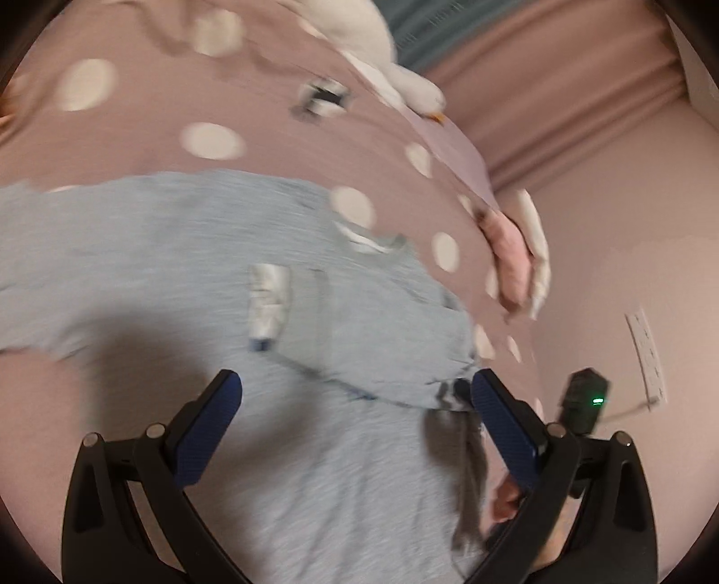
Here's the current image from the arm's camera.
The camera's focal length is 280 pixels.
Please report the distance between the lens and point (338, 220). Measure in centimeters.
roughly 34.6 cm

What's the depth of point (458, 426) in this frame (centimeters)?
roughly 32.6 cm

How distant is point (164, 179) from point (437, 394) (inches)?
roughly 14.8 in

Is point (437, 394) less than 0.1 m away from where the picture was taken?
no

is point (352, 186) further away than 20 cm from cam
yes

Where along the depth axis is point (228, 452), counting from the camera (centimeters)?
roughly 15.2 cm

